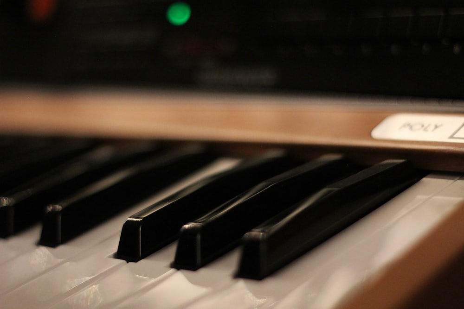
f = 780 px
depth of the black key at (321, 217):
25.1 centimeters
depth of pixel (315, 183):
28.9 centimeters
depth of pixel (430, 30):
32.5 centimeters
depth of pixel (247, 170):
30.7 centimeters
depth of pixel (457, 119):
29.4 centimeters
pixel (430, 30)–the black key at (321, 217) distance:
11.6 centimeters
